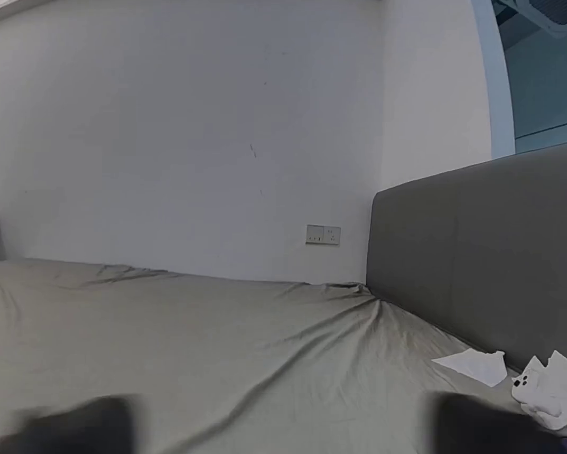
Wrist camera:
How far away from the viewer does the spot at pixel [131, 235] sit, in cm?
Around 143.2 cm.
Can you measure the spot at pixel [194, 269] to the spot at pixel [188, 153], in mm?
594 mm or so.
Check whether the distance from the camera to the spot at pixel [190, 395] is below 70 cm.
yes
